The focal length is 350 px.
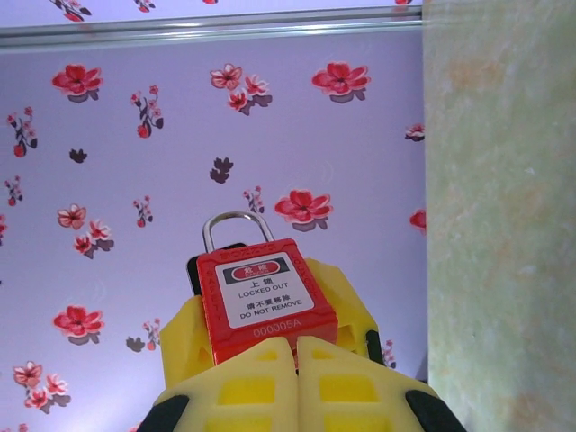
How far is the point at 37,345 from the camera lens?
0.766 meters

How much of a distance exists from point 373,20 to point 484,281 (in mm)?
569

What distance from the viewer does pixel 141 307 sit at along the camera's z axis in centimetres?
74.8

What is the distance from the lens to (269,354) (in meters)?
0.081

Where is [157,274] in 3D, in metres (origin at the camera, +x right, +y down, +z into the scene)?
(-0.283, 0.123, 0.747)

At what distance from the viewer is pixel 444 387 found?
0.521m

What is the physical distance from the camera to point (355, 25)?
71.2 centimetres

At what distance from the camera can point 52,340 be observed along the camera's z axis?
2.502 ft

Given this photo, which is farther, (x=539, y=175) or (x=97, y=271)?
(x=97, y=271)

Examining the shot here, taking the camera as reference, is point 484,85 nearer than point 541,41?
No

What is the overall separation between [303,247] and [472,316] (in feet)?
1.187

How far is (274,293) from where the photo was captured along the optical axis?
11.8cm

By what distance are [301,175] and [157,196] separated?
1.022ft

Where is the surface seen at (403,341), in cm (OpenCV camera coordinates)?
(22.7, 25.1, 70.0)

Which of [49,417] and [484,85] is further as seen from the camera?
[49,417]

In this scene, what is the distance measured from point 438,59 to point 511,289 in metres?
0.371

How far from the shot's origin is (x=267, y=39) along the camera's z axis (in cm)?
73.6
